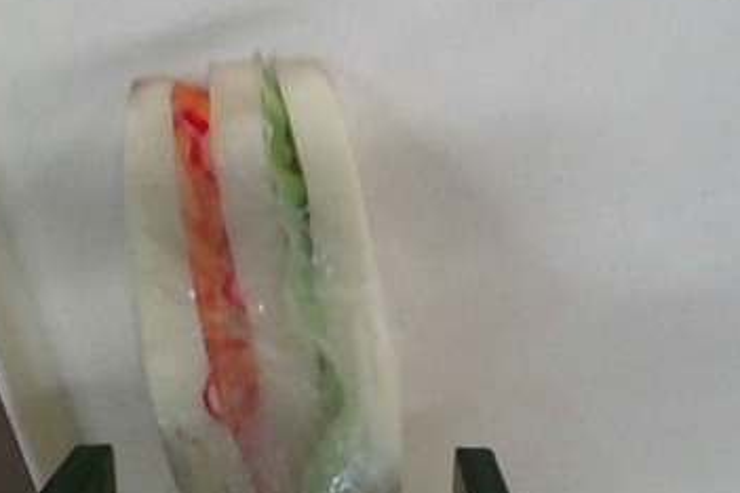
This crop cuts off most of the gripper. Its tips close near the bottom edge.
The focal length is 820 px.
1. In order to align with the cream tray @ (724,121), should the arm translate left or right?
right
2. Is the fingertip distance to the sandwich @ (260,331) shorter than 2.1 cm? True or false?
false
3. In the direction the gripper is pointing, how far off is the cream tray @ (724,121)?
0.041 m
